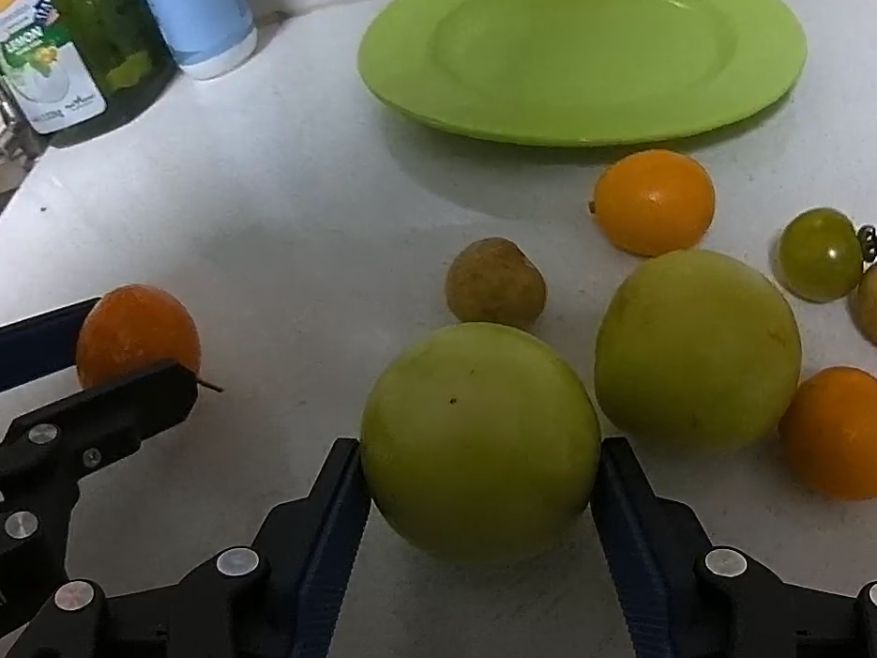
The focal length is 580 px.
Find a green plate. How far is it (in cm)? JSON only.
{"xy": [567, 41], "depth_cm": 26.5}
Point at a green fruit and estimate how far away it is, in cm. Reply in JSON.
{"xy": [479, 431], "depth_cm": 9.5}
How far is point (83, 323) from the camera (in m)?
0.146
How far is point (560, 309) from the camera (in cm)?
17.3
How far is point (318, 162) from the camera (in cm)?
24.1
